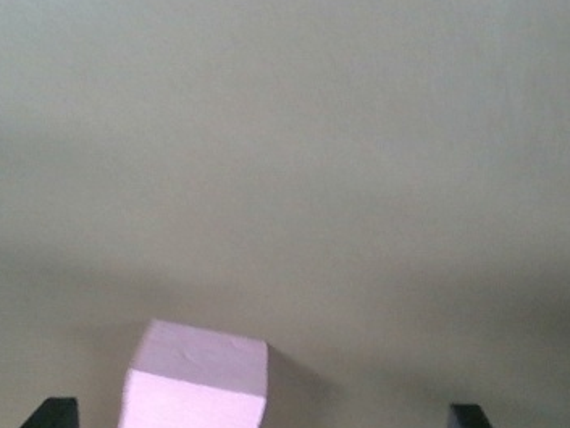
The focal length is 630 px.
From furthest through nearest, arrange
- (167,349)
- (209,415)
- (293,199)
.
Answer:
(293,199) > (167,349) > (209,415)

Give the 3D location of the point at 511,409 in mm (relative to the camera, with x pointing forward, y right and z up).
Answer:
(336, 122, -106)

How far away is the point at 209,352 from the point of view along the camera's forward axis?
0.989ft

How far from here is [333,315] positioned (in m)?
0.33

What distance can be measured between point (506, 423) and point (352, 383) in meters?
0.09

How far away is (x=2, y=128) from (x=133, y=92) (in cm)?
6.7

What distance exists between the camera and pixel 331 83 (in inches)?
12.10

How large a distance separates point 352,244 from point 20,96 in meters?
0.18

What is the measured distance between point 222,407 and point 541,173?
0.637 ft

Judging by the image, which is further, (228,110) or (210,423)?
(228,110)

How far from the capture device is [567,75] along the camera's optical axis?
12.10 inches

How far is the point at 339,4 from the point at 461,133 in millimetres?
88

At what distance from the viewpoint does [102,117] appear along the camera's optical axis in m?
0.31

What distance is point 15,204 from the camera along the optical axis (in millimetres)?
316

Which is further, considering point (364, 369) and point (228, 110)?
point (364, 369)

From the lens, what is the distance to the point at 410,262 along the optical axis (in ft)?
1.06

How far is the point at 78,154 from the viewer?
312 mm

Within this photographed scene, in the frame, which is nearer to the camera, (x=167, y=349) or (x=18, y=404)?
(x=167, y=349)

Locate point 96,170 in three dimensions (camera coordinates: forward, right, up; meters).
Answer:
(0.314, -0.094, 0.022)

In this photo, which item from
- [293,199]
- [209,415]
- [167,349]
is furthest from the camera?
[293,199]

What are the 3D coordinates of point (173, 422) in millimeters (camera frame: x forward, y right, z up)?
(270, -47, -89)

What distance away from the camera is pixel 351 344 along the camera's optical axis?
1.081 ft

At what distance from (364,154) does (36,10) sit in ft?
0.57
